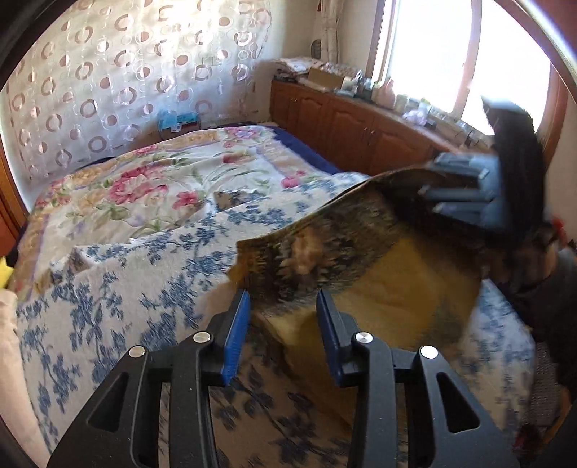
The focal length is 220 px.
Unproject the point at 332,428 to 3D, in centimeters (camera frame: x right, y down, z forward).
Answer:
(3.4, 12.8, 11.0)

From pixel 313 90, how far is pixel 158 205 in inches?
54.82

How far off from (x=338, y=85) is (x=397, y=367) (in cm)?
168.3

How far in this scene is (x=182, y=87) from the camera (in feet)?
4.188

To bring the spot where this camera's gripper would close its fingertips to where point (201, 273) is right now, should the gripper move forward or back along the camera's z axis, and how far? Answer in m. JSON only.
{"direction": "forward", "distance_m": 0.054}

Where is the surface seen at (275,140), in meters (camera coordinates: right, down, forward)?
(-0.041, -0.536, 1.088)

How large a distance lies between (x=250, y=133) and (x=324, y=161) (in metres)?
0.463

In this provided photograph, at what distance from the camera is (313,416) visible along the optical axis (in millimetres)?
116

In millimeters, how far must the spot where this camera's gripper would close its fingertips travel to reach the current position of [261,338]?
46

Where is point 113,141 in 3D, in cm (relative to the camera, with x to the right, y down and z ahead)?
(-129.5, -77.4, 120.2)

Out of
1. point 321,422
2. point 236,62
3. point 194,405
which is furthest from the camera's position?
point 236,62

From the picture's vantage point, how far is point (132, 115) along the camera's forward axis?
3.871 ft

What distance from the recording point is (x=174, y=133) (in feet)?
4.401

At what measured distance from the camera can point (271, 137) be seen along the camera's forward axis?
1120mm

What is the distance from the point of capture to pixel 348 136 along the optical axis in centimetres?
131.9

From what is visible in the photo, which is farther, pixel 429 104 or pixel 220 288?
pixel 429 104

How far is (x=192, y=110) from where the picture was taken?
144.8cm

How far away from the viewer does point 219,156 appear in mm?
897

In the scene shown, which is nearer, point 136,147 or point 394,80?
point 394,80

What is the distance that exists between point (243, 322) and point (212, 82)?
6.234 ft

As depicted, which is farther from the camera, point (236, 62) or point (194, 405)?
point (236, 62)

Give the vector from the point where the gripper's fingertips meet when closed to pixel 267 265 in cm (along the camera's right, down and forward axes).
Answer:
(-1.0, -2.0, 0.9)

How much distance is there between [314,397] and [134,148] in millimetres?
1917

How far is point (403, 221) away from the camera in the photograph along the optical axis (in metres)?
0.164

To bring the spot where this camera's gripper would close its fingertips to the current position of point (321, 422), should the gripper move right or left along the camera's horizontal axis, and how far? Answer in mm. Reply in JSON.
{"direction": "right", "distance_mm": 26}

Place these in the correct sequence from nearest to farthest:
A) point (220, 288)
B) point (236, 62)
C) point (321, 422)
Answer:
point (321, 422) → point (220, 288) → point (236, 62)
